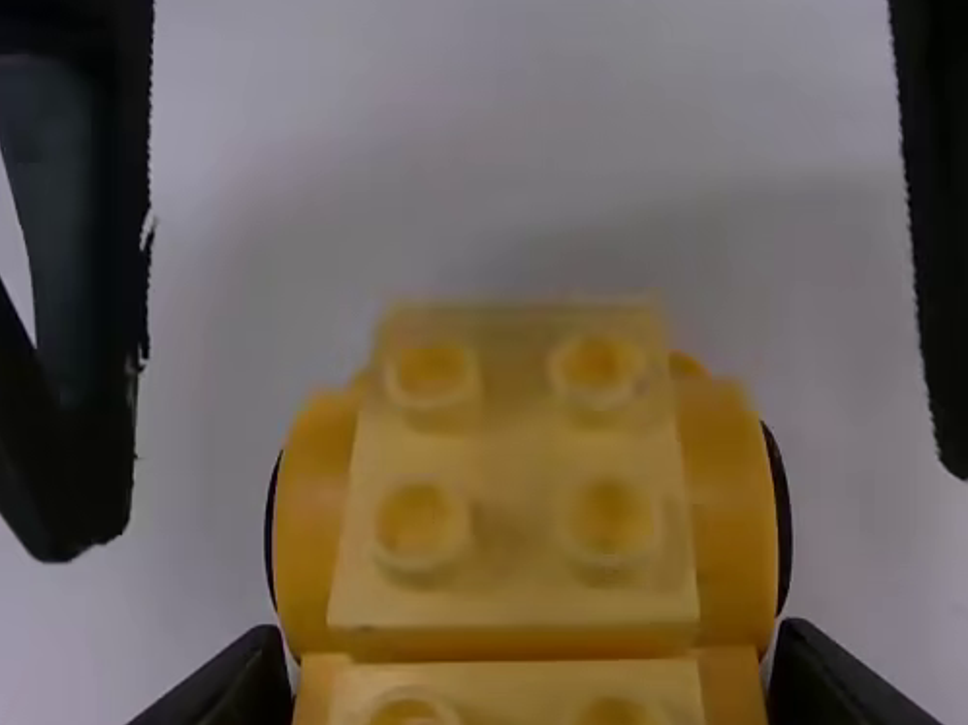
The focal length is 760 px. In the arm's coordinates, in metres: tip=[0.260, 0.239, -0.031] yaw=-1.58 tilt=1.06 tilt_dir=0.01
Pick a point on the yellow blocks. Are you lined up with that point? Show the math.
Yellow blocks: at (511, 584)
Spot straight below the gripper: (533, 667)
Error right in the image ≈ 0.000 m
Error up in the image ≈ -0.002 m
Image right, in the arm's axes = (cos(yaw), sin(yaw)) = (cos(-1.58), sin(-1.58)) = (-0.009, -1.000)
Image up, in the arm's axes = (-sin(yaw), cos(yaw)) = (1.000, -0.009)
Move = error right × image right + error up × image up = 0.000 × (-0.009, -1.000) + (-0.002) × (1.000, -0.009) = (-0.002, 0.000) m
Target = tip + move = (0.260, 0.239) + (-0.002, 0.000) = (0.258, 0.239) m
Distance to move = √((-0.002)² + 0.000²) = 0.002 m
Lined up (within 0.02 m)? 0.002 < 0.02, so yes
